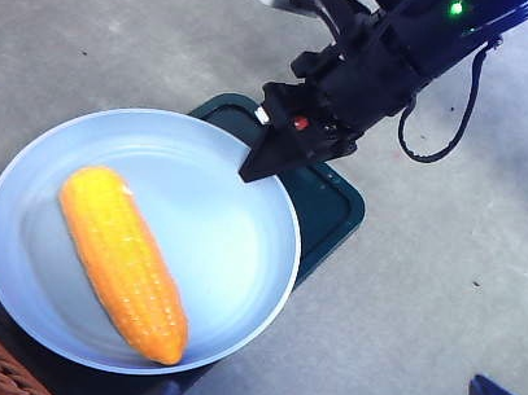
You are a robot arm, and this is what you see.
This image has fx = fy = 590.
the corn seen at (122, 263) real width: 4.8 cm.
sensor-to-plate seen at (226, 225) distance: 45.1 cm.
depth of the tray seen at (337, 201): 49.0 cm.
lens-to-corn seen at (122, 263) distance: 37.6 cm.
